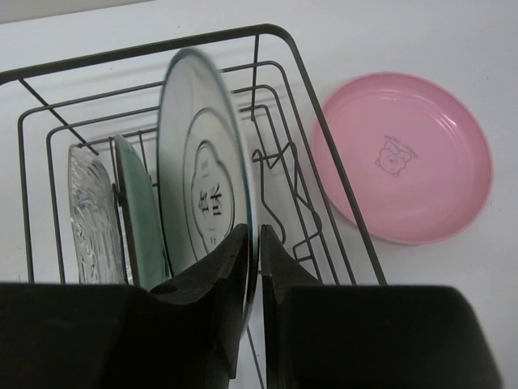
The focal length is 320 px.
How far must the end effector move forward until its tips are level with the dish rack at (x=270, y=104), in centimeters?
Estimated 23.8 cm.
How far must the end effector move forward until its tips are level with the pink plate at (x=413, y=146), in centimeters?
Estimated 19.5 cm.
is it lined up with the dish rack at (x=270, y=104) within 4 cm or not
no
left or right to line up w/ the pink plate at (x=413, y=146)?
Right.
